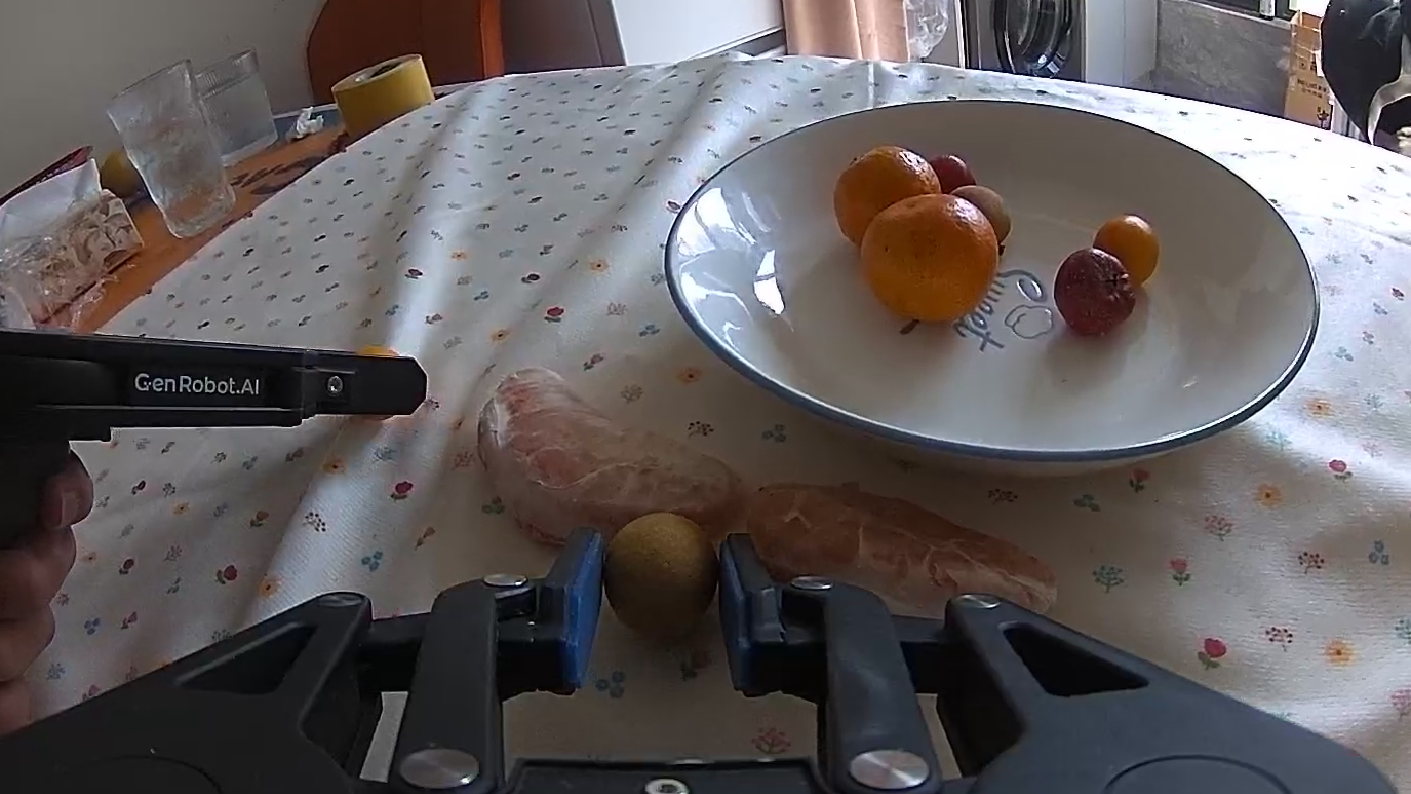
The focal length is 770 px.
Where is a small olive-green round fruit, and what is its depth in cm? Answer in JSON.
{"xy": [662, 570], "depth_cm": 12.8}
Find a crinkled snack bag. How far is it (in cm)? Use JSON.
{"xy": [60, 236], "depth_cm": 45.7}
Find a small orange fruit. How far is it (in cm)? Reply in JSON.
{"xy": [1127, 247], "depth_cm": 21.9}
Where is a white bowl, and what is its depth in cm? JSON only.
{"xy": [747, 293], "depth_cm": 24.5}
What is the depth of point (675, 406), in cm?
23.6
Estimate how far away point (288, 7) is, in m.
1.179
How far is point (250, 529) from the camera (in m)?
0.226
